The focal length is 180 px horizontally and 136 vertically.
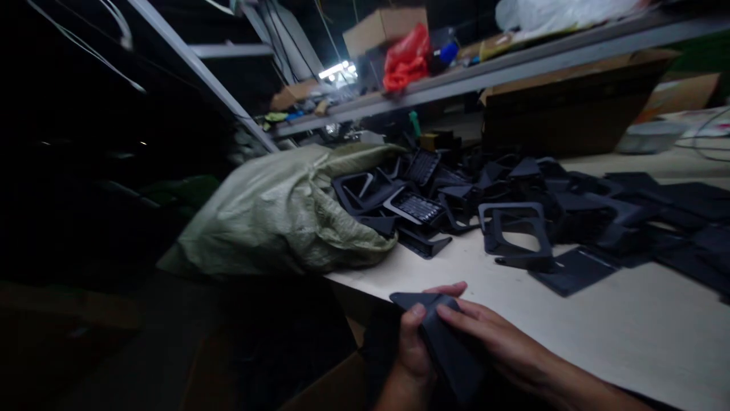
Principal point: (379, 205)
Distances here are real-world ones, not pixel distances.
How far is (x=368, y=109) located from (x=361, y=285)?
0.606m

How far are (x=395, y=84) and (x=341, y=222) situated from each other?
1.398 ft

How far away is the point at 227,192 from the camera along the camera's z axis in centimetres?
50.2

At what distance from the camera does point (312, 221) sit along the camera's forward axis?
0.448 m

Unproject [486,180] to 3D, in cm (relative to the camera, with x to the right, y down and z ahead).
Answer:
(33.7, -10.5, 56.7)

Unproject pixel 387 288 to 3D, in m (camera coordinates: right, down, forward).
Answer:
(0.019, 0.257, 0.427)

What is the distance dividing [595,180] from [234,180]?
94.7cm

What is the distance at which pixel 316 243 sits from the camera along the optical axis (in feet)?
1.541

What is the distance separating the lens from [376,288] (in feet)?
1.423

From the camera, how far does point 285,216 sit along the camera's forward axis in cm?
41.4

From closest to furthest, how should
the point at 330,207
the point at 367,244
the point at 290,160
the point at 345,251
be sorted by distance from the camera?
the point at 330,207
the point at 367,244
the point at 345,251
the point at 290,160

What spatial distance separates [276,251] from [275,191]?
19.2 centimetres

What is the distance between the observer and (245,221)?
0.416m

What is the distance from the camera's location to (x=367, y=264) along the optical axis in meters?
0.472

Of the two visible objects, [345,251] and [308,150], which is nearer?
[345,251]

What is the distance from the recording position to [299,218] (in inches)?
17.30

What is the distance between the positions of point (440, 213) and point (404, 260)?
0.631ft

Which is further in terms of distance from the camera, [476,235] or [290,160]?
[290,160]

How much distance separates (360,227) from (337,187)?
0.155 meters

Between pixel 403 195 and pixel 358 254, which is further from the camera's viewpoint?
pixel 403 195

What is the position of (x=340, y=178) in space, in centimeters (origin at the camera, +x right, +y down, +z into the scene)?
(-10.1, -9.6, 47.1)

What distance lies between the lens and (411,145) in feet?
3.450

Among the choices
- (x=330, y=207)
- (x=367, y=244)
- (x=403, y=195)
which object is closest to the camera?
(x=330, y=207)
